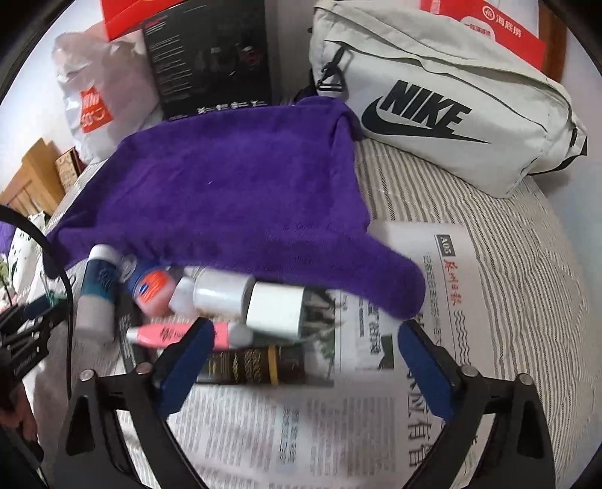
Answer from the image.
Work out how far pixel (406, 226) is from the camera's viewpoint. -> The depth is 6.8 inches.
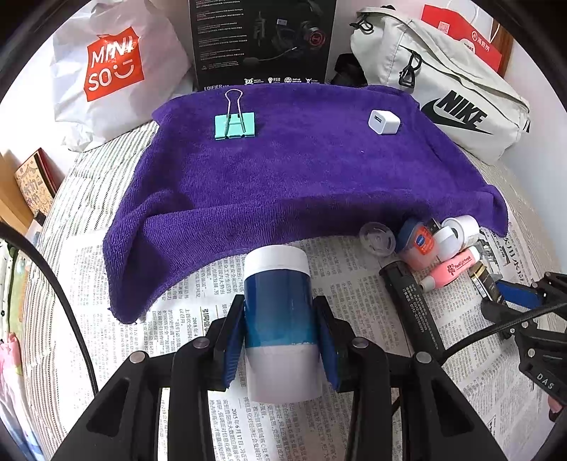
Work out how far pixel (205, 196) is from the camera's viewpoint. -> The depth is 6.3 inches.
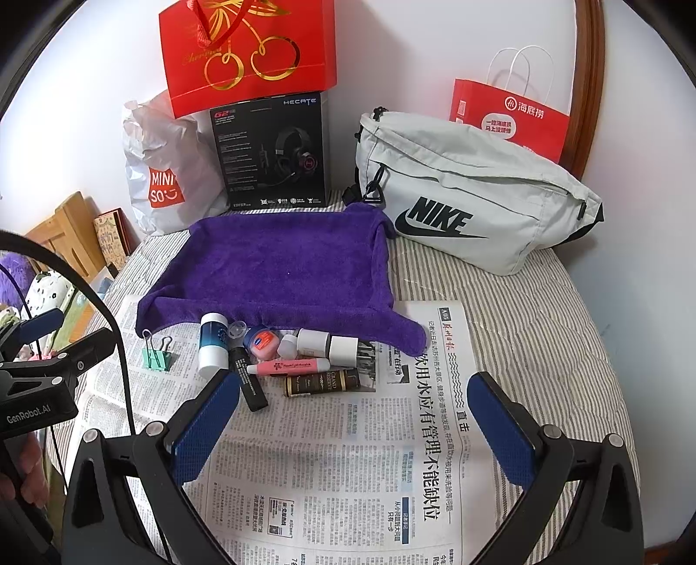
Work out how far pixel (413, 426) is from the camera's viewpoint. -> The depth is 9.2 inches.
